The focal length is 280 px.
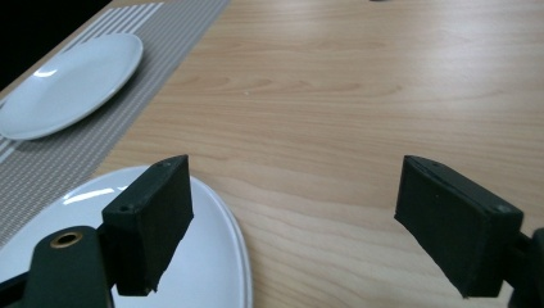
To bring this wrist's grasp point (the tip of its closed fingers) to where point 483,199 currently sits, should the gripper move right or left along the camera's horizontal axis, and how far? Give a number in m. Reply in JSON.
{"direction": "right", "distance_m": 0.041}

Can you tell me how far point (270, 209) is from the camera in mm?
191

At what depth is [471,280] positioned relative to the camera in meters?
0.065

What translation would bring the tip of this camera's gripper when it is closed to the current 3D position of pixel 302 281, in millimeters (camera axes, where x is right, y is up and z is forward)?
(9, -67, 46)

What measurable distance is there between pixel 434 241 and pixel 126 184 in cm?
21.1

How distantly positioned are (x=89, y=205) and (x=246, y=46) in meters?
0.229

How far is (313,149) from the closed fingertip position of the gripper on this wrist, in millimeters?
102

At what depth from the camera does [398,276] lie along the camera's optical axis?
147 mm

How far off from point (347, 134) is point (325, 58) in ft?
0.326

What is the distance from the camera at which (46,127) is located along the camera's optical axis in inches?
12.21

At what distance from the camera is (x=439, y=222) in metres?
0.075

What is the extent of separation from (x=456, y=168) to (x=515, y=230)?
0.422 feet

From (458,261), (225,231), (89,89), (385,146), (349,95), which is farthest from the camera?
(89,89)

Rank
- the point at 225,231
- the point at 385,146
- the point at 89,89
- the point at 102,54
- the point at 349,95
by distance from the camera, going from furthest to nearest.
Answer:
the point at 102,54 → the point at 89,89 → the point at 349,95 → the point at 385,146 → the point at 225,231

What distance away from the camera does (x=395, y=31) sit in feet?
0.881

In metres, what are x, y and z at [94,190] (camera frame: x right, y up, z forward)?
(-0.139, -0.029, 0.218)

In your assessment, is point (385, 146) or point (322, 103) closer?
point (385, 146)

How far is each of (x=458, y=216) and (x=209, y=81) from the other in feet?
0.912

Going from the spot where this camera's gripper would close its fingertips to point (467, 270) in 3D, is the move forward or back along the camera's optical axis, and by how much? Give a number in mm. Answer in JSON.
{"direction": "back", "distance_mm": 46}

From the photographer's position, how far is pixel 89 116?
0.328 metres

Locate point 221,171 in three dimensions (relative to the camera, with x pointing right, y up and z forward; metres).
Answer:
(-0.040, -0.014, 0.223)

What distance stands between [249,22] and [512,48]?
274 mm

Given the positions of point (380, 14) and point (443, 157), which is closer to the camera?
point (443, 157)

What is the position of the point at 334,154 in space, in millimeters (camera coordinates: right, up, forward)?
(46, -1, 204)

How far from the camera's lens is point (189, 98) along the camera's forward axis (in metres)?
0.295

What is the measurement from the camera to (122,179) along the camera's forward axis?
0.713 ft

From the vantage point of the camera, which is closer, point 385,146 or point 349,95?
point 385,146
